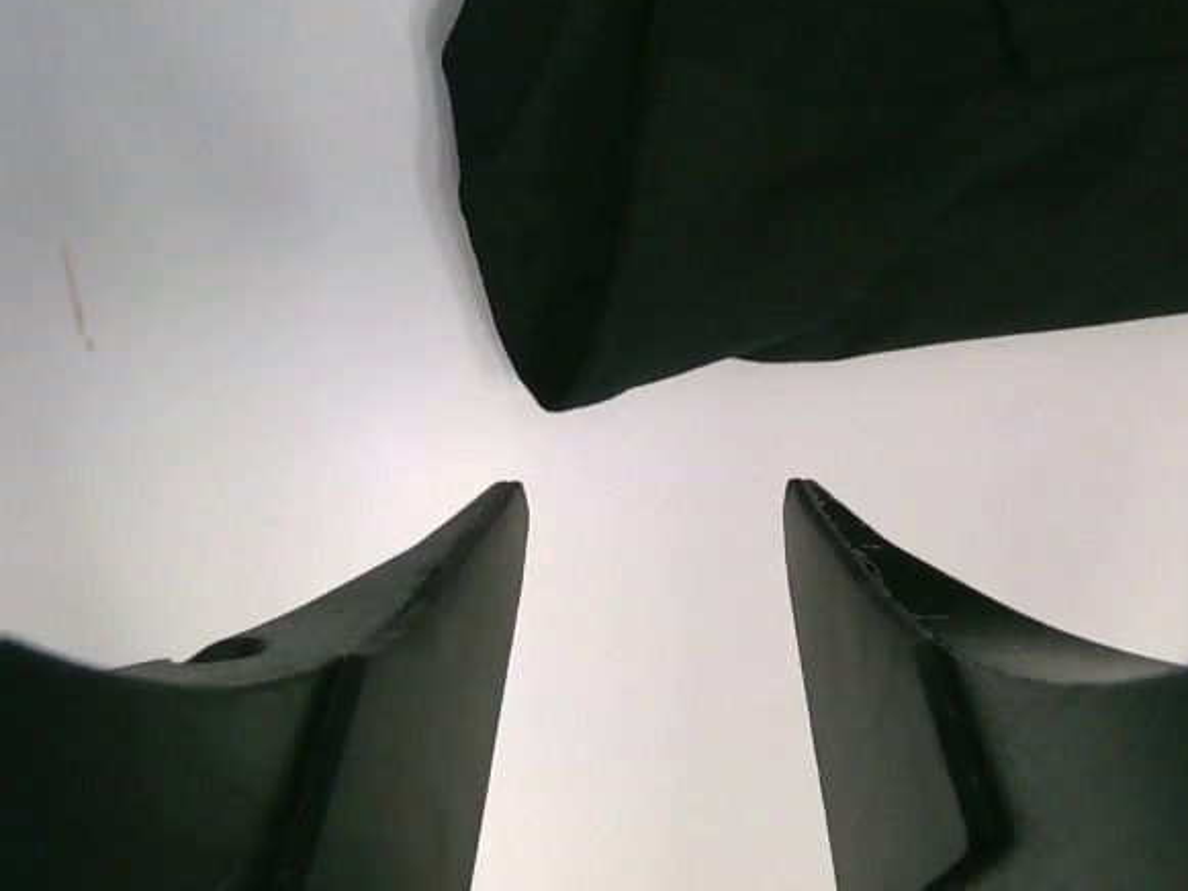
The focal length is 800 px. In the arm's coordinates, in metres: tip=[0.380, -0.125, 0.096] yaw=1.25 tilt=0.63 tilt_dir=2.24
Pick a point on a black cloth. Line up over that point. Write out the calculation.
Black cloth: pixel (757, 133)
Where the gripper would land: (544, 366)
Error right in the picture ≈ 0.062 m
Error up in the picture ≈ 0.061 m
Picture right, in the arm's axes = (cos(yaw), sin(yaw)) = (cos(1.25), sin(1.25)) = (0.315, 0.949)
Picture up, in the arm's axes = (-sin(yaw), cos(yaw)) = (-0.949, 0.315)
Move = error right × picture right + error up × picture up = 0.062 × (0.315, 0.949) + 0.061 × (-0.949, 0.315) = (-0.038, 0.078) m
Target = tip + move = (0.380, -0.125) + (-0.038, 0.078) = (0.342, -0.047) m
Distance to move = √((-0.038)² + 0.078²) = 0.087 m
Lined up before the move (within 0.02 m)? 0.087 ≥ 0.02, so no
